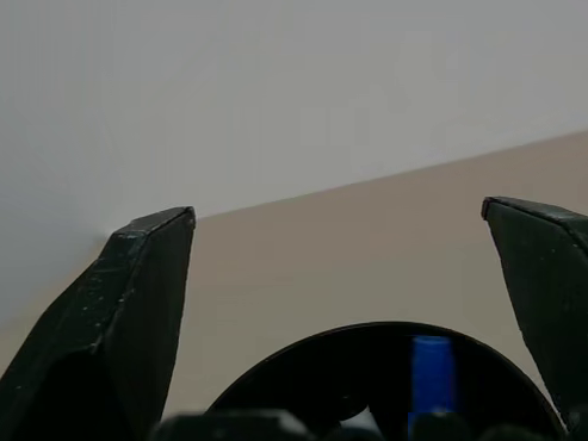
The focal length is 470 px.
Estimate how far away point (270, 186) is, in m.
0.61
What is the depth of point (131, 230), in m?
0.08
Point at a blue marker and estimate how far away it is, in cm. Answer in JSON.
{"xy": [431, 372], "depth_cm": 20.5}
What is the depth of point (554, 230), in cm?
7.7
